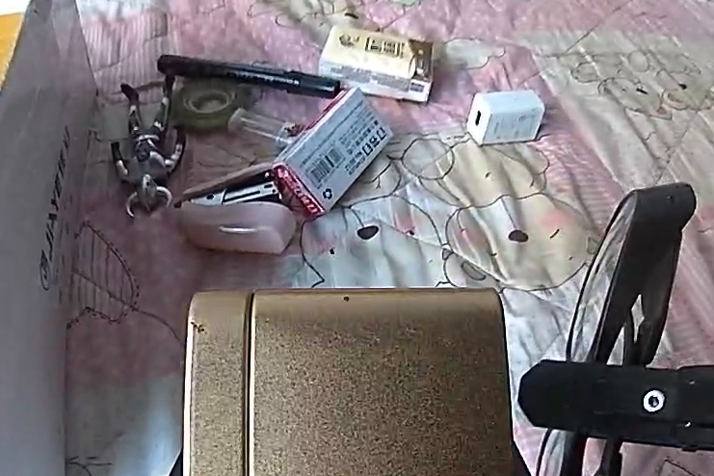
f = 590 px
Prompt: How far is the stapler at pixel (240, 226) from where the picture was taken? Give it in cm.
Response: about 29.8 cm

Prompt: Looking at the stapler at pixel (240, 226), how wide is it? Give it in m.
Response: about 0.056 m

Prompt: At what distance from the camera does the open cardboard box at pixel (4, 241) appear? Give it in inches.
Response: about 7.8 in

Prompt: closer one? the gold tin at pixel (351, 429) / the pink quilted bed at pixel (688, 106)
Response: the gold tin

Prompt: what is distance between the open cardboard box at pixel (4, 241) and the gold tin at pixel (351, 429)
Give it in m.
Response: about 0.175 m

